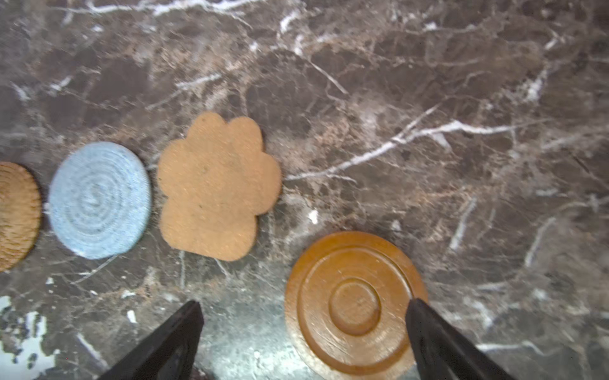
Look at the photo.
1. Verify: TCP axis passes within 0.05 meters of the brown disc near (354, 282).
No.
2. What is the lateral distance, with direction, from the gripper tips to the tan flower coaster near (219, 176), in m?
0.072 to the left
3. you need to point at the tan flower coaster near (219, 176) - up or down in your camera picture?
up
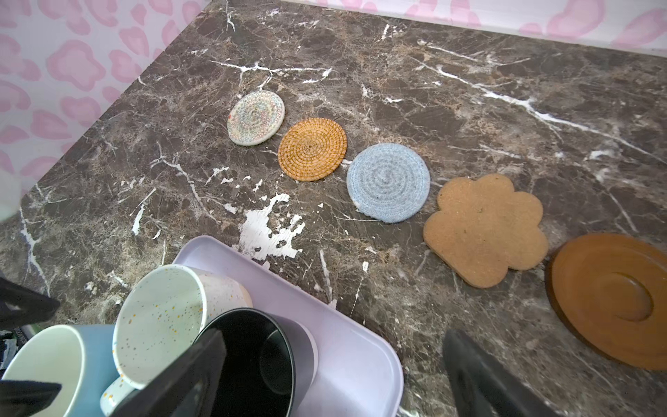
4. Verify: TCP axis passes within 0.04 meters of the brown disc near (313, 144).
Yes.
5. What is the lateral distance, with direction, from the gripper tips to the white speckled mug near (179, 297), in m?
0.157 to the left
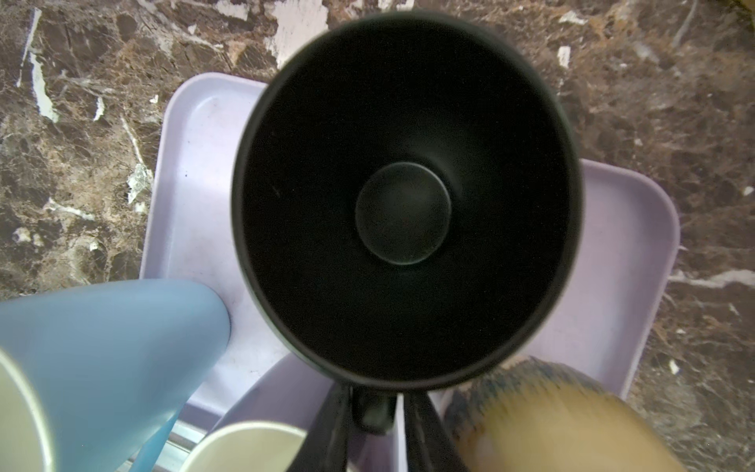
6. What is the lateral distance, with direction, from the gripper tips to the black mug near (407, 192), in m?
0.019 to the right
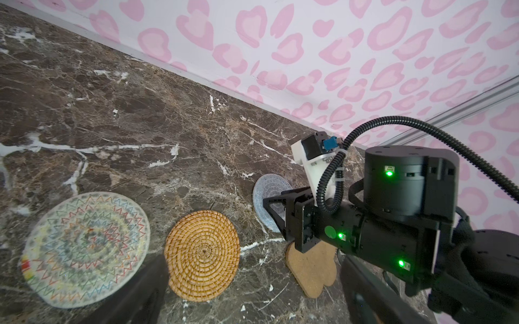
7. What is the lateral distance, with direction, from the gripper tips to the tan flower-shaped coaster near (312, 267), in m?
0.111 to the right
